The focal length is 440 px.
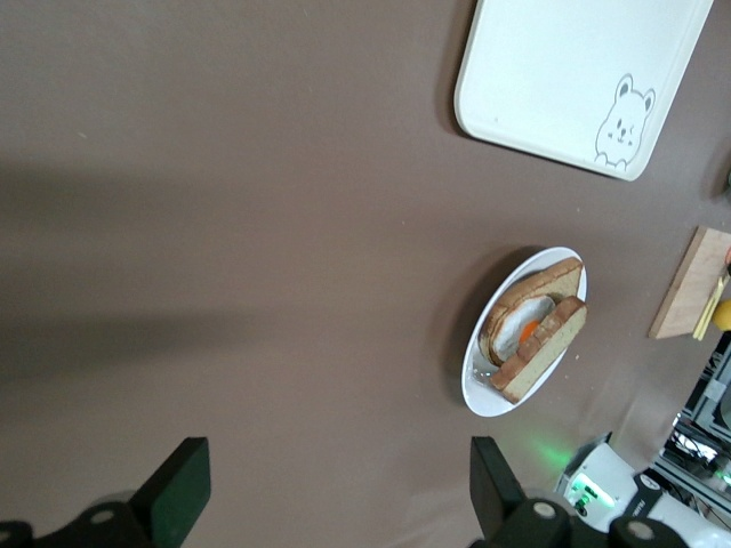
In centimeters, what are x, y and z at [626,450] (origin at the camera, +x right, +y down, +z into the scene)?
(68.0, 45.3, 115.9)

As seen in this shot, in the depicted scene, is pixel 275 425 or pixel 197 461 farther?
pixel 275 425

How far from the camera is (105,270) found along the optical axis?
25.4cm

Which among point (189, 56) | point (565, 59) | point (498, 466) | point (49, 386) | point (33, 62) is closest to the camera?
point (498, 466)

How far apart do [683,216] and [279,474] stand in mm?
788

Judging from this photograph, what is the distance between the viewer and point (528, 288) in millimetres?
465

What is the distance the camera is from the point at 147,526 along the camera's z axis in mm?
112

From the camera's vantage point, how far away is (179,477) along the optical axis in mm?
127

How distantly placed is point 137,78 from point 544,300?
428mm

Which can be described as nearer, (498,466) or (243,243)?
(498,466)

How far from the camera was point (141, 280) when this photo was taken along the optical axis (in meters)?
0.268

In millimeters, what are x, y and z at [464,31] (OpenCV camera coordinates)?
(74, -193, 342)

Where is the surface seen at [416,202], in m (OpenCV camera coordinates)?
(0.040, -0.066, 0.379)

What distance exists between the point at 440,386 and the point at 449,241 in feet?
0.590

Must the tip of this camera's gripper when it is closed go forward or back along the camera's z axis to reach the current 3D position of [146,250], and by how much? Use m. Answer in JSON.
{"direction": "forward", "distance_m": 0.100}

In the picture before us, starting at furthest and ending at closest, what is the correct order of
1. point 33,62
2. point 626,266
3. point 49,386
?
point 626,266 → point 49,386 → point 33,62

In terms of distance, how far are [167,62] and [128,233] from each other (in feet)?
0.318

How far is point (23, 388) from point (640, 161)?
0.679 metres

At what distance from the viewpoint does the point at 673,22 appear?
0.506m

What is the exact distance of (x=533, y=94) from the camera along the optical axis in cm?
41.2

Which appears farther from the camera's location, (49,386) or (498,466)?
(49,386)

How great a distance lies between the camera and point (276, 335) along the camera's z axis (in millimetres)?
344

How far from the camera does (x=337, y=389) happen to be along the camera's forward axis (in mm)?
408

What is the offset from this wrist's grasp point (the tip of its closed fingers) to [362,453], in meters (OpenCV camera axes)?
(0.003, 0.123, 0.305)

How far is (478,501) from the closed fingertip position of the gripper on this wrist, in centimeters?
5.2

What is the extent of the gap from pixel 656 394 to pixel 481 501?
124.0cm

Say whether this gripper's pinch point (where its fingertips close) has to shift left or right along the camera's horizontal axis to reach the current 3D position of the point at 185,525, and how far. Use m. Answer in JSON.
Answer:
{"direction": "left", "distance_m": 0.045}
